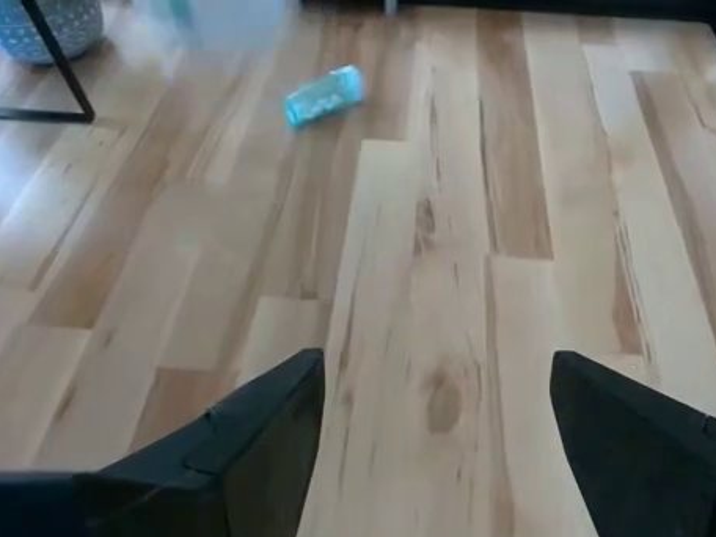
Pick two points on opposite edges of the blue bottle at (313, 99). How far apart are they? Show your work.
True size ≈ 6.4 cm
Endpoints: (284, 112), (361, 80)
Size in pixels = sqrt((361 - 284)^2 + (112 - 80)^2) = 83 px
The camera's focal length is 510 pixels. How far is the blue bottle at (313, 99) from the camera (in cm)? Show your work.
Depth = focal length * true size / size in pixels = 510 * 6.4 / 83 = 39.3 cm
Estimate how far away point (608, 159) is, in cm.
37.5
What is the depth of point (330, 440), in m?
0.252
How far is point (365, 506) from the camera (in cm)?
23.6
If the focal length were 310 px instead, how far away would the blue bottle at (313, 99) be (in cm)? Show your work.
Depth = focal length * true size / size in pixels = 310 * 6.4 / 83 = 23.9 cm
